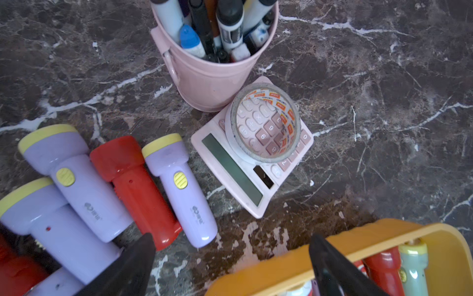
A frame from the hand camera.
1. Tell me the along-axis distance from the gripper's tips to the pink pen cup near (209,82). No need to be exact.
roughly 0.09 m
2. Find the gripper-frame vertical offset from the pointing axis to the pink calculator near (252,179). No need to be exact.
down: 0.04 m
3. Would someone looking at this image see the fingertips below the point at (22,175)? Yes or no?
yes
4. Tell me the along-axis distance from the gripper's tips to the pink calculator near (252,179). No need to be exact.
roughly 0.10 m
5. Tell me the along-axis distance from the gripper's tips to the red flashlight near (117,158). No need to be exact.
roughly 0.08 m
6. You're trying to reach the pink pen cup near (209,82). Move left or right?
left
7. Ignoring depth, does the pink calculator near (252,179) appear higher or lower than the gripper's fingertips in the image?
higher
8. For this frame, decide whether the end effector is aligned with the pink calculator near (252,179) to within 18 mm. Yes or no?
no
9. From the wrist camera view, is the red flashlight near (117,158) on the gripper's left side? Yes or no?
yes
